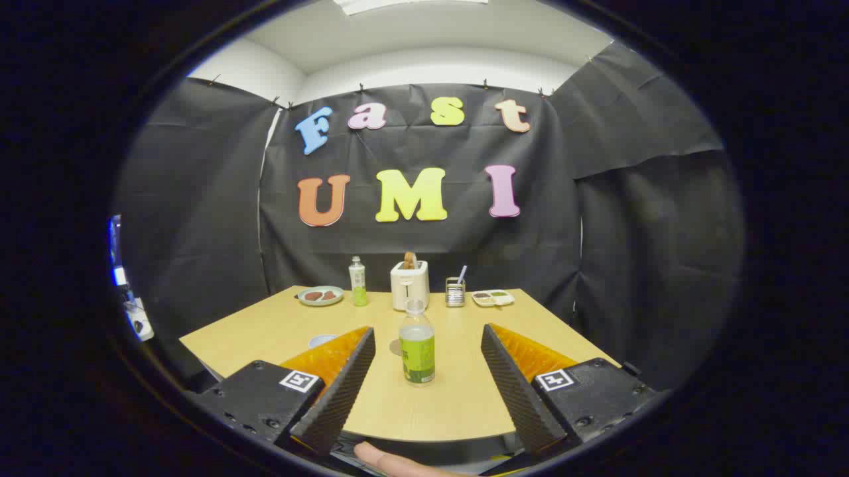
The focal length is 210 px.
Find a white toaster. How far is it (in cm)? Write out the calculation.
Pixel: (408, 280)
Opposite edges: (390, 286), (428, 285)
Span in pixels = sqrt((428 - 390)^2 + (286 - 285)^2) = 38 px
Actual span ≈ 13.2 cm
Depth = focal length * actual span / span in pixels = 210 * 13.2 / 38 = 72.9 cm
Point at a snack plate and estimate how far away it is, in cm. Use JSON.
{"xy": [322, 289], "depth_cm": 87.6}
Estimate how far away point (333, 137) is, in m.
0.981
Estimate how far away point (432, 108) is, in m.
0.981
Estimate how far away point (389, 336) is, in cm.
53.5
